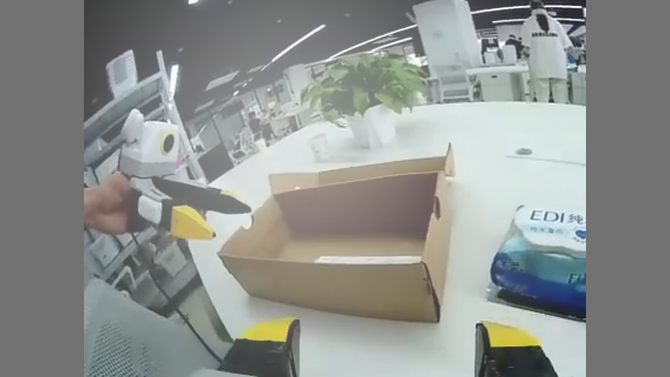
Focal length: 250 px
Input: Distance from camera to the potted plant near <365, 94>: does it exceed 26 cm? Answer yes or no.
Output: Yes
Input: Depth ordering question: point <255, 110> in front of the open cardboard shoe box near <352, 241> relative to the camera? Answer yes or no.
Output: No
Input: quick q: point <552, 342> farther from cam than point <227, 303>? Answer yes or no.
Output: No
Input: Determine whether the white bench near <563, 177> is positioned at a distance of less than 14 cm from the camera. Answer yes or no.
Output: No
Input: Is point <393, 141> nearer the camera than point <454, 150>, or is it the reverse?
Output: point <454, 150>
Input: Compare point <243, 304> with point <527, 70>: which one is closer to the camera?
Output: point <243, 304>
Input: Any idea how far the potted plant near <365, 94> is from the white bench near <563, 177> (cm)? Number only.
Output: 50.9
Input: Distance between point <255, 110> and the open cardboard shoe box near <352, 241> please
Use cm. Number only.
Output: 619.5
